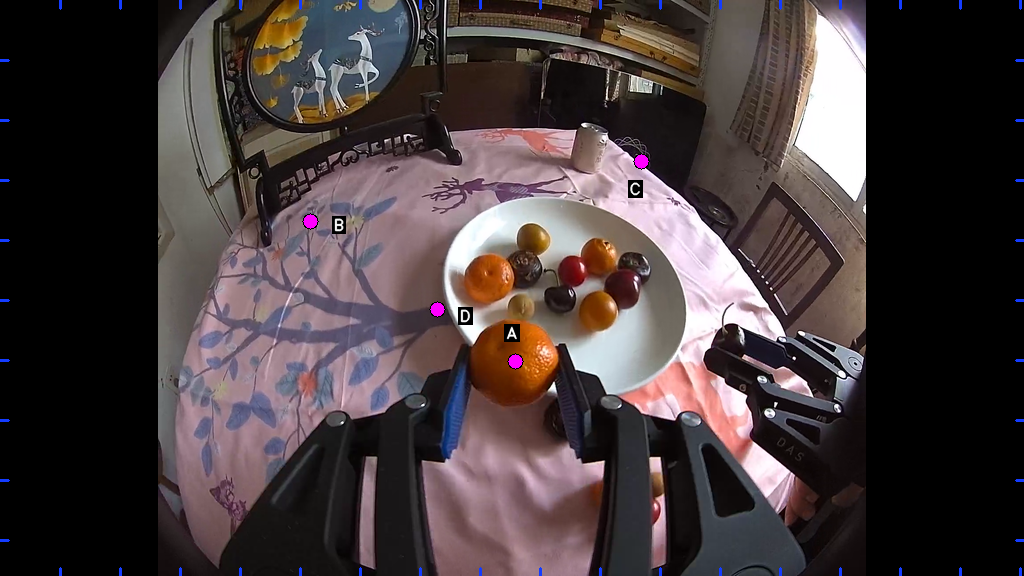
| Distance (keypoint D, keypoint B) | 28.4 centimeters |
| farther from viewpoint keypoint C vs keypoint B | keypoint C |
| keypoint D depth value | 25.5 centimeters |
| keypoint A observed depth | 10.4 centimeters |
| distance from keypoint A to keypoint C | 143.2 centimeters |
